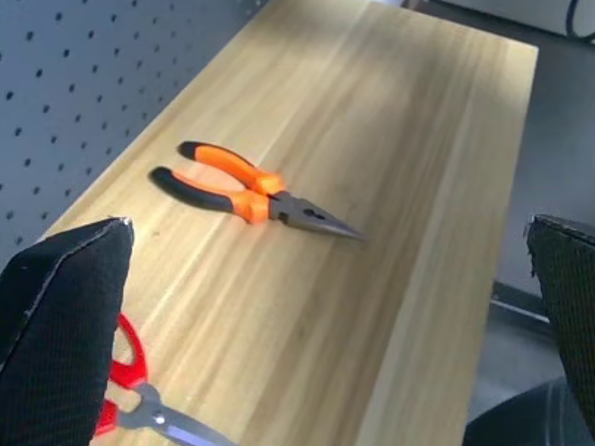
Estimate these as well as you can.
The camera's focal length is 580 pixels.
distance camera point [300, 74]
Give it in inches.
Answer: 20.0
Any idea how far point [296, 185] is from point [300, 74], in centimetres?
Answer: 14.1
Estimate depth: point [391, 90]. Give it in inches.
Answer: 19.9
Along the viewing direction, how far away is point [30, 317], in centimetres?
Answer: 6.6
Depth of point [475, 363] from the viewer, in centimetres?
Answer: 34.3
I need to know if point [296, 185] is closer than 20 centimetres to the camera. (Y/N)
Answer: N
